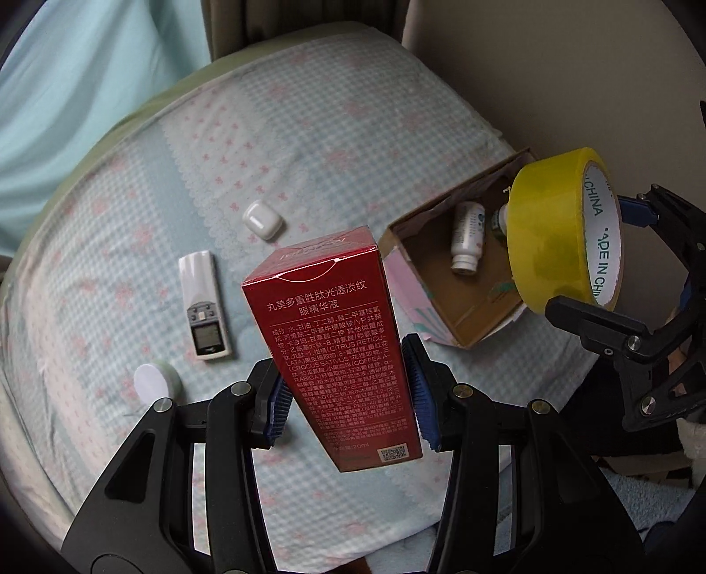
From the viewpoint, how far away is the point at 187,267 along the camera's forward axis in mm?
348

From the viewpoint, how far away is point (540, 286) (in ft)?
0.348

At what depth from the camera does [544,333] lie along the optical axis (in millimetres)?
398

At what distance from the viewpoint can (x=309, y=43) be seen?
0.453 meters

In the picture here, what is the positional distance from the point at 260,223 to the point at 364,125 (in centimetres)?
25.2

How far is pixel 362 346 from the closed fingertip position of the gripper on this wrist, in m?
0.048

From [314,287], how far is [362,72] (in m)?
0.572

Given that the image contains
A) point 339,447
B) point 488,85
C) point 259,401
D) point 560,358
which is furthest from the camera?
point 488,85

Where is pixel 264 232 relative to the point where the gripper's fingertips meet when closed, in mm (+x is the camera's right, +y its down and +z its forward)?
(-127, -91, 243)

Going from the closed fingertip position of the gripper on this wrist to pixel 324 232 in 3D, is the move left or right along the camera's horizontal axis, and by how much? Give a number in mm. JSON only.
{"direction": "left", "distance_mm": 42}

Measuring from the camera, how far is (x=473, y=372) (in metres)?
0.377

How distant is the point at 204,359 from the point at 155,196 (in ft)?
0.962

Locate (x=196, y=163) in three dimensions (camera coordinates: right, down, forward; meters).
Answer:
(-0.273, -0.189, 0.390)

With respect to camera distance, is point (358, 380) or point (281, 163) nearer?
point (358, 380)

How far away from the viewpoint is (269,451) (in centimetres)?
32.9

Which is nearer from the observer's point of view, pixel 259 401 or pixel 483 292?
pixel 259 401

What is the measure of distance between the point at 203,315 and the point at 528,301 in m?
0.377

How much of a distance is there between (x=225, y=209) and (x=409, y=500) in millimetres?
563

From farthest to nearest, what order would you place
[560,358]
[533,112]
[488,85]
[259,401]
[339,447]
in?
[488,85] > [533,112] > [560,358] > [339,447] > [259,401]

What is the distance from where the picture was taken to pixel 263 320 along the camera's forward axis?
8.0 cm

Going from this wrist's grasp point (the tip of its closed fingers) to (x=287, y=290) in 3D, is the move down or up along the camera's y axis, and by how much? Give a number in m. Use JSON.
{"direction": "up", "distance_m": 0.029}

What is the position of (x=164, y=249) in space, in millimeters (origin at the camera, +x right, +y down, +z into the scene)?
(-303, -35, 360)

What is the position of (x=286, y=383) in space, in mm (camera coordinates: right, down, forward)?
(-24, 40, 89)

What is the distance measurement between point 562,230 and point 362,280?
9.0cm

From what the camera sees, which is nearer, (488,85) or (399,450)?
(399,450)

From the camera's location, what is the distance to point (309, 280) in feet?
0.250

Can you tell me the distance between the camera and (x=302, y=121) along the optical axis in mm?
424
